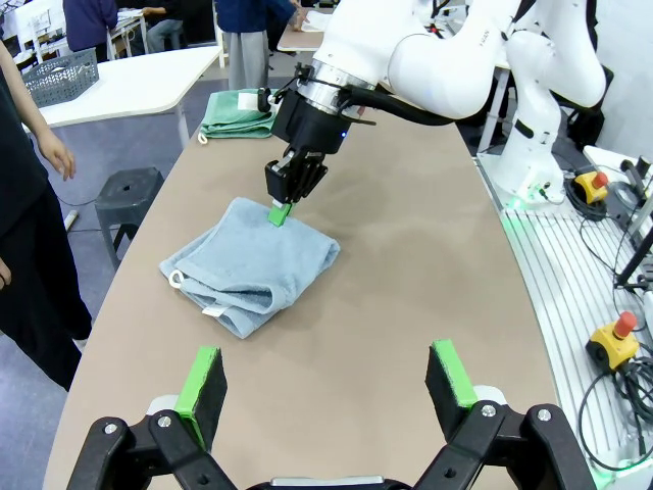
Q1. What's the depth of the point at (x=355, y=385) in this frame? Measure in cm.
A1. 39 cm.

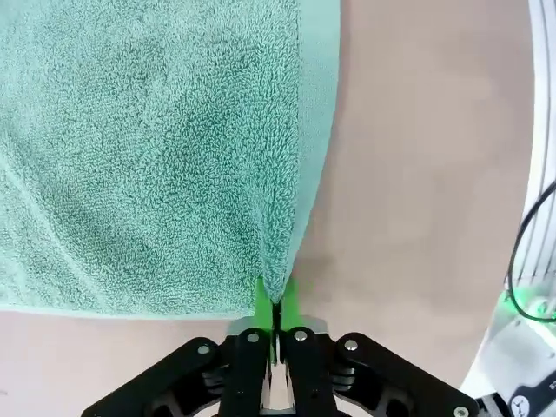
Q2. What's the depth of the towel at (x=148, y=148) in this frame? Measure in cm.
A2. 13 cm.

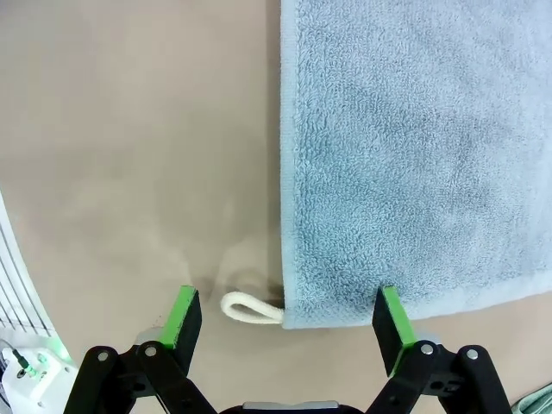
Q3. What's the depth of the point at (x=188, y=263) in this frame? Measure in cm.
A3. 14 cm.

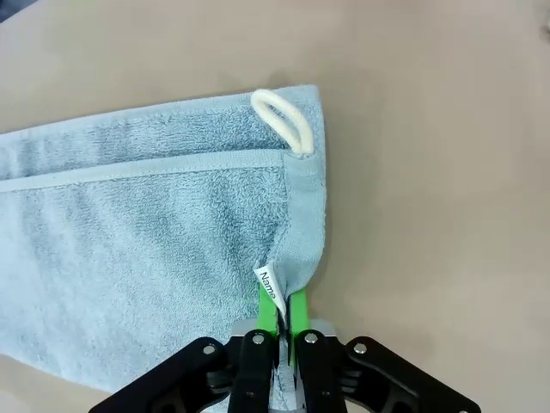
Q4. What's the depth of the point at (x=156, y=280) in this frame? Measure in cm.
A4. 16 cm.

